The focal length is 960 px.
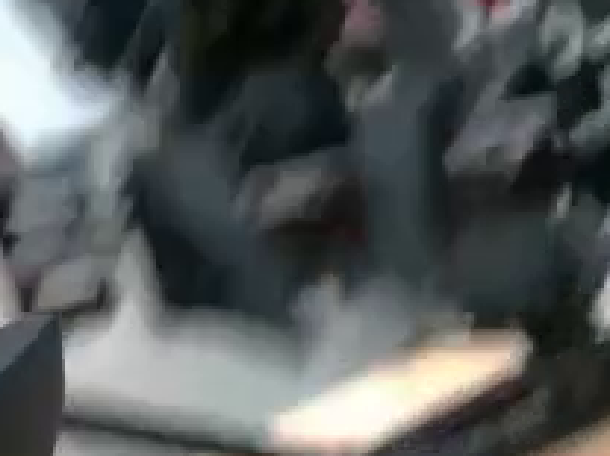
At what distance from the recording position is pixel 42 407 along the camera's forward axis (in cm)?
9.8

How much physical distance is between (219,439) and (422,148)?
1.308 ft

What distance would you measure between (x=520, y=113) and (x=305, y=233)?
0.083 metres

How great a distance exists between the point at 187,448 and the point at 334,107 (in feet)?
1.269

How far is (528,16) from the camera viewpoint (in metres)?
2.126

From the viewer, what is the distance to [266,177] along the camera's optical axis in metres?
0.291

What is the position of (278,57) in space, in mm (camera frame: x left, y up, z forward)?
(9, 53, 295)

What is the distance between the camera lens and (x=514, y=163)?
311mm

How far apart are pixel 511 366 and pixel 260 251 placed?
0.483 m

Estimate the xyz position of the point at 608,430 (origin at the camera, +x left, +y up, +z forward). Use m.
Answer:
(-0.193, -0.129, 0.618)

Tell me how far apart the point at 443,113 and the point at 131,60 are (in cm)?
11.5

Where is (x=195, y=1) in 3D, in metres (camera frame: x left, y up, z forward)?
(0.032, 0.066, 0.274)

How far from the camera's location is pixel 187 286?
28.1 centimetres

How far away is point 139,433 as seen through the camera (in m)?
0.622

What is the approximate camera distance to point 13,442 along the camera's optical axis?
9.1 cm

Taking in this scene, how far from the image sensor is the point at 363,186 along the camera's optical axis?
11.23 inches

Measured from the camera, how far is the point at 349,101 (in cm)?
30.2
